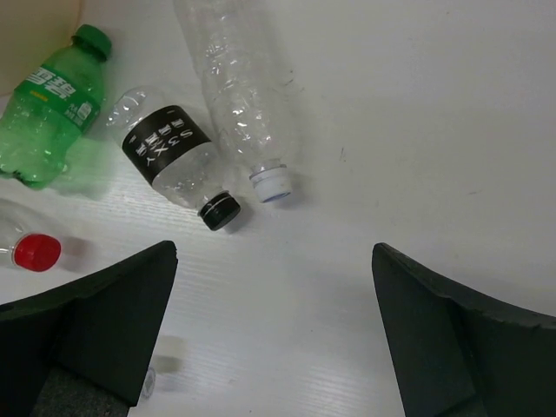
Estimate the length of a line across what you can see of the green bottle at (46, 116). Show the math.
Physical size ≈ 15.9 cm
Endpoints: (9, 176), (101, 31)
Size in the image = √((101 - 9)² + (176 - 31)²) = 172 px
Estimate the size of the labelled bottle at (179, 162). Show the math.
Physical size ≈ 14.9 cm
Endpoints: (122, 95), (230, 220)
Size in the image = √((230 - 122)² + (220 - 95)²) = 165 px
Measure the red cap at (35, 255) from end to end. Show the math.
Physical size ≈ 3.0 cm
Endpoints: (31, 269), (42, 235)
Size in the image = √((42 - 31)² + (269 - 235)²) = 36 px
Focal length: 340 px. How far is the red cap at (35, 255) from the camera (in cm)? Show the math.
Distance = focal length × physical size / size in the image = 340 × 3.0 / 36 = 28.3 cm
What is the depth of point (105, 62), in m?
0.340
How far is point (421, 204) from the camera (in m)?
0.303
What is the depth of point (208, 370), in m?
0.302
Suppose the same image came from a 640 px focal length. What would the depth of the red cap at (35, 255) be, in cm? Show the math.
Distance = focal length × physical size / size in the image = 640 × 3.0 / 36 = 53.3 cm
